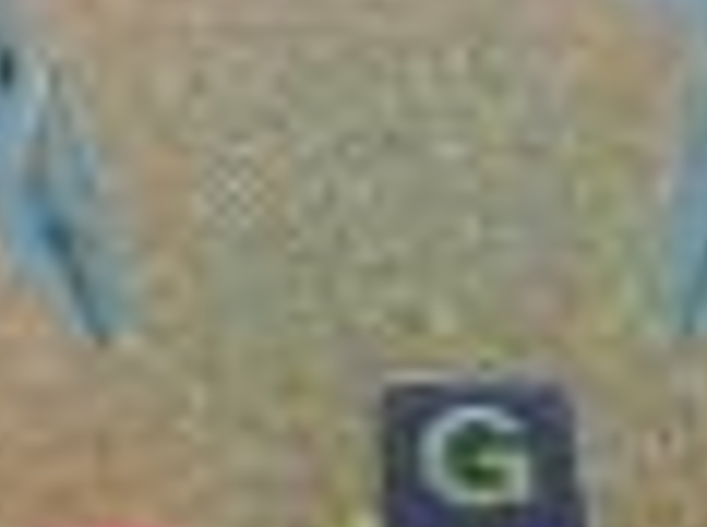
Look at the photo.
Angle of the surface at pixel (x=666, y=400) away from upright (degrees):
90 deg
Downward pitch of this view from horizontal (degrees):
47 deg
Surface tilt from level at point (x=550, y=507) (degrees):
5 deg
